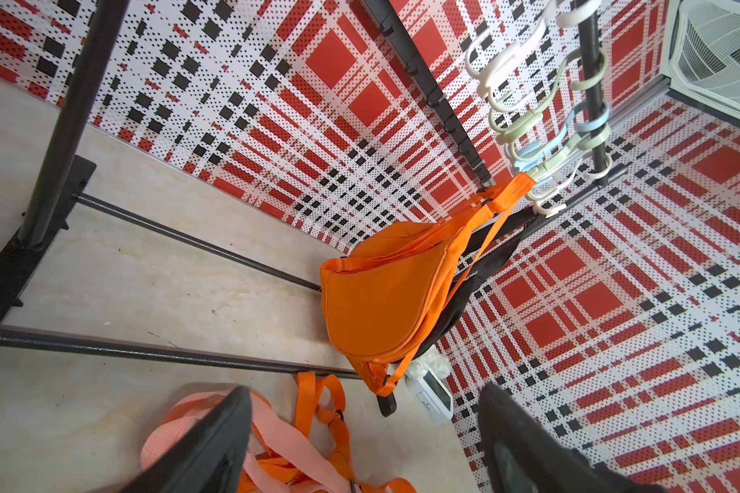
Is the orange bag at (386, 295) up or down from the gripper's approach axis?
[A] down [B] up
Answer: A
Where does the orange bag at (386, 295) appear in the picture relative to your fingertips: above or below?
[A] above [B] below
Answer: A
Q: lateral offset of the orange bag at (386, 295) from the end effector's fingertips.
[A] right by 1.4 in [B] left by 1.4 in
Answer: A
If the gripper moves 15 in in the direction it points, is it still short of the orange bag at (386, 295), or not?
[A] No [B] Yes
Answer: A
